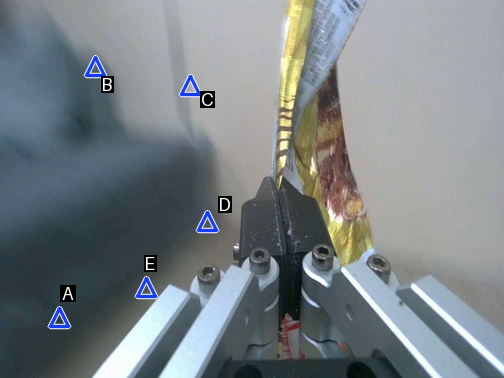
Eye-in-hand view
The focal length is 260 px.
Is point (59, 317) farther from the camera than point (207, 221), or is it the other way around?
point (207, 221)
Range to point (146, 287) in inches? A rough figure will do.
26
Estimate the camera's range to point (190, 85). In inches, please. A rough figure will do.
36
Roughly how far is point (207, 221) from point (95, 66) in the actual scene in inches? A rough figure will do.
28
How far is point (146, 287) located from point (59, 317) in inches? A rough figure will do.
8
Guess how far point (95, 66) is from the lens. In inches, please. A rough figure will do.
42
